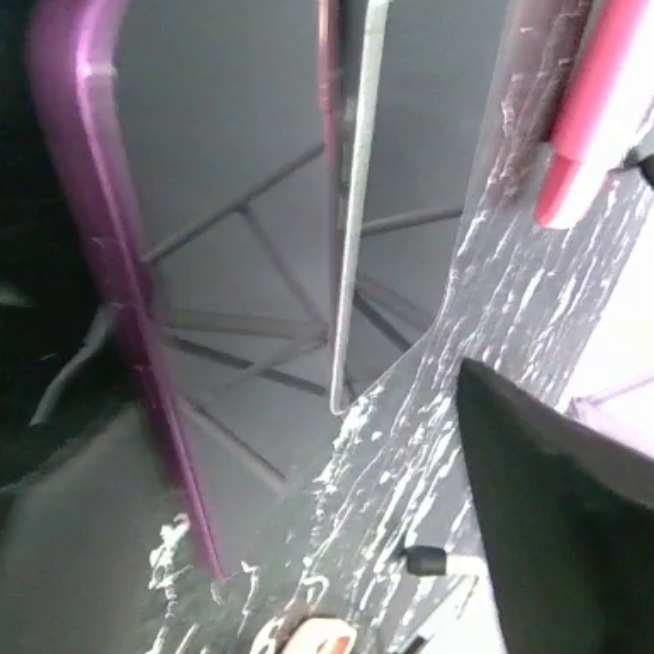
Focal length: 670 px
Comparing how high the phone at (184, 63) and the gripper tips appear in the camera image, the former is higher.
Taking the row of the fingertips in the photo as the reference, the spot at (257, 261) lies above it.
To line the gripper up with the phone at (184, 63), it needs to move 0.019 m to the left.
